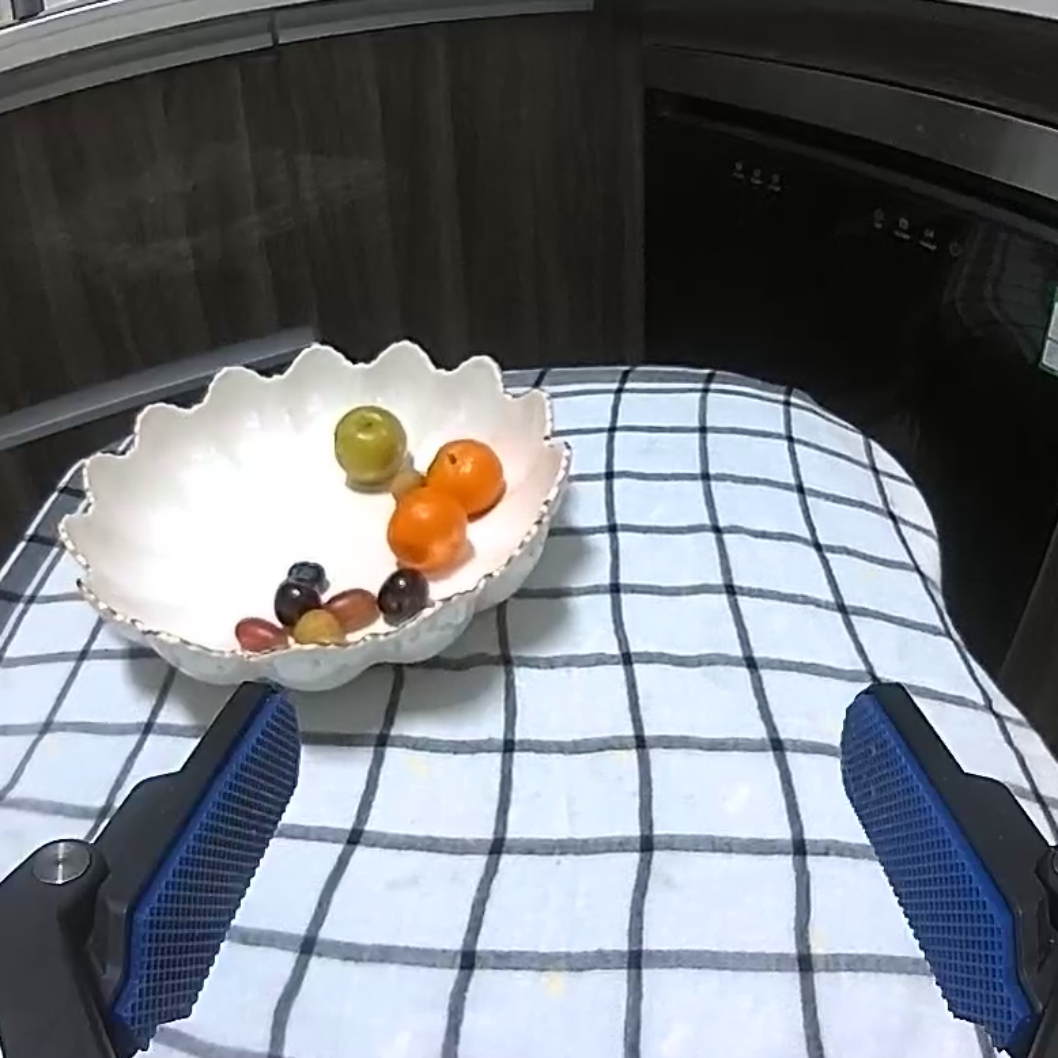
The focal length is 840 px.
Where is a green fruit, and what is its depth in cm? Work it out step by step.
Pixel: (367, 442)
Endpoints: (371, 405), (371, 491)
Apparent size = 491 - 405 = 86 px
Physical size: about 5.3 cm
Distance from the camera = focal length * physical size / apparent size = 840 * 5.3 / 86 = 51.8 cm
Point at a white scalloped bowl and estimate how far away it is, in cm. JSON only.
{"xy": [177, 501], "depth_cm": 48.5}
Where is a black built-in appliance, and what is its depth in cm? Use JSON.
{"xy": [884, 256], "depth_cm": 66.3}
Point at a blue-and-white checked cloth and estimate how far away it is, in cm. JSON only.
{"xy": [626, 813], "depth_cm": 32.7}
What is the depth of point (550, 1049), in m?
0.24
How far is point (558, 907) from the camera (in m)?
0.29
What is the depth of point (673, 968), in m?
0.26
